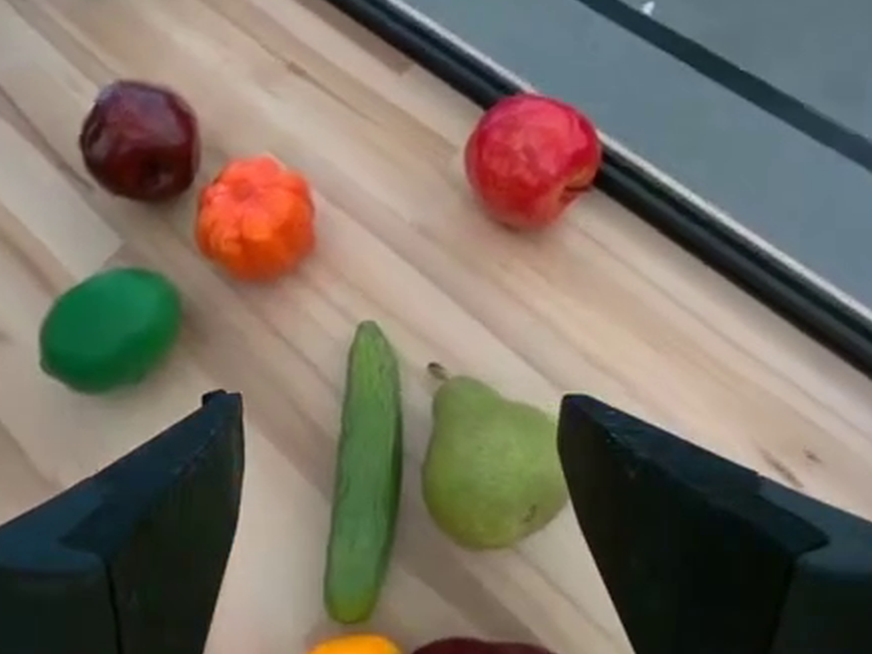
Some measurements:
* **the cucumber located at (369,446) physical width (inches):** 1.3
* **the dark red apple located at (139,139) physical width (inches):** 3.0
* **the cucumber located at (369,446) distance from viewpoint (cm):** 35.8
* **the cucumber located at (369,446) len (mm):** 156
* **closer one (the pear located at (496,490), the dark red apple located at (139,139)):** pear
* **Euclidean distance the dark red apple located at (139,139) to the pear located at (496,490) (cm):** 29.6
